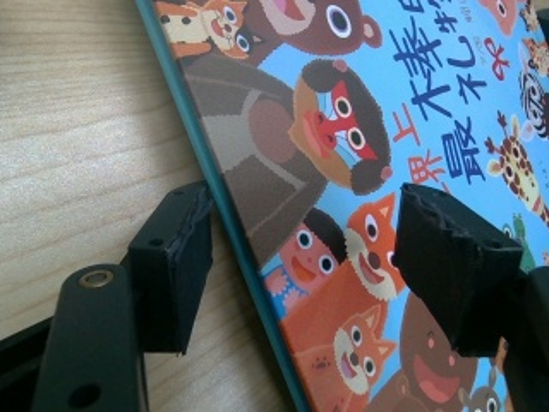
For the book located at 350,129 and the surface at 227,60, whose distance to the camera is larger? Answer in JSON.
Answer: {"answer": "book located at 350,129"}
Could you check if the surface at 182,19 is closer to the camera than 60 mm? Answer in JSON.
Answer: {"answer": false}
Which sits in front relative to the camera, the surface at 527,175 or the surface at 343,282? Answer in JSON.
Answer: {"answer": "surface at 343,282"}
How far does the surface at 47,232 lie from the point of view of this shot? Report lengths in millimetres. Answer in JSON.
Answer: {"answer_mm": 86}
Please compute the straight-line distance between the book located at 350,129 and the surface at 182,19. Report lengths in millimetres. Answer in JSON.
Answer: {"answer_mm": 57}
Please report the distance between the lens and the surface at 206,174. Report lengths in millimetres. Answer in JSON.
Answer: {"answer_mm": 93}
